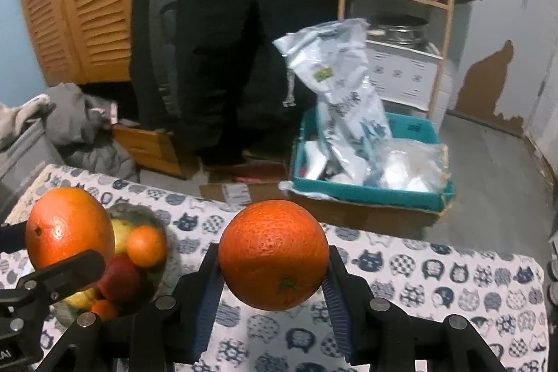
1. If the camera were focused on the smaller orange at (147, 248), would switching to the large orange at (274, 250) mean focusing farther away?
no
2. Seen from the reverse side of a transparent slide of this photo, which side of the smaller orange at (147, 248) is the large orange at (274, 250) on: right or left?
left
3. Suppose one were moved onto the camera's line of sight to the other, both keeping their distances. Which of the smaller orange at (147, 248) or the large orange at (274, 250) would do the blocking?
the large orange
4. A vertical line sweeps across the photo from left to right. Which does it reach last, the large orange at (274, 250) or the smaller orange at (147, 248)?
the large orange
